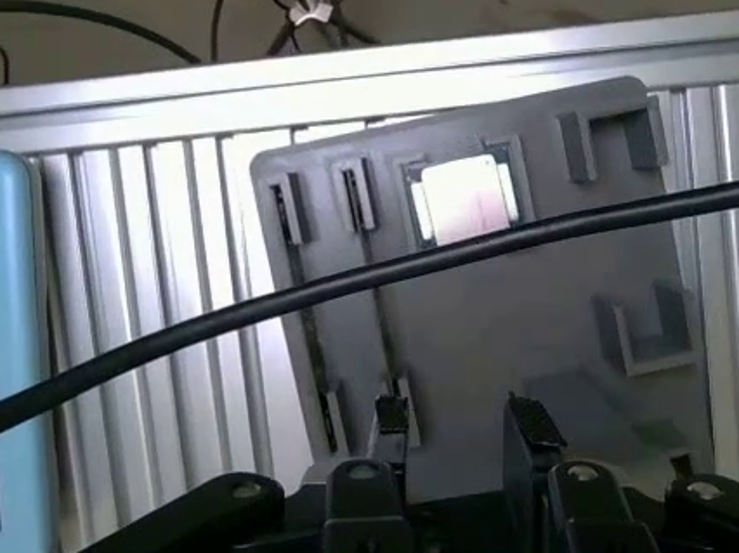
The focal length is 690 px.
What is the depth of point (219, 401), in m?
0.367
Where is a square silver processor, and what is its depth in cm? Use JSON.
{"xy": [465, 200], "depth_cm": 33.9}
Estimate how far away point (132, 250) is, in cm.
36.3
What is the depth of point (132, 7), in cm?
117.3
